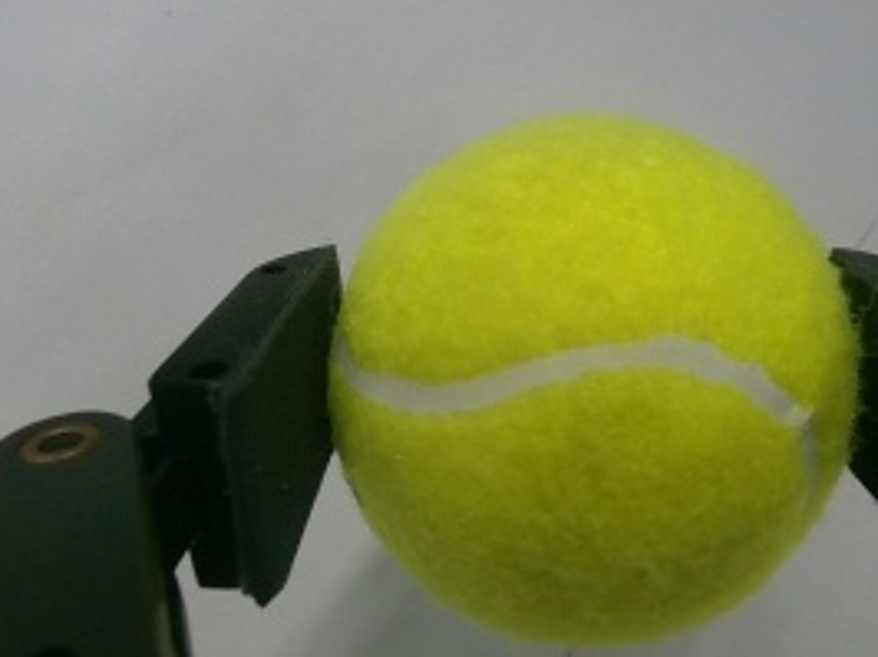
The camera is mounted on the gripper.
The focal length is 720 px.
1. What gripper opening do I need for the tennis ball at (595, 351)?
(A) 0.068 m
(B) 0.096 m
(C) 0.049 m
(D) 0.134 m
(A)
2. Estimate the distance between the camera and the tennis ball at (595, 351).
(A) 0.051 m
(B) 0.078 m
(B)
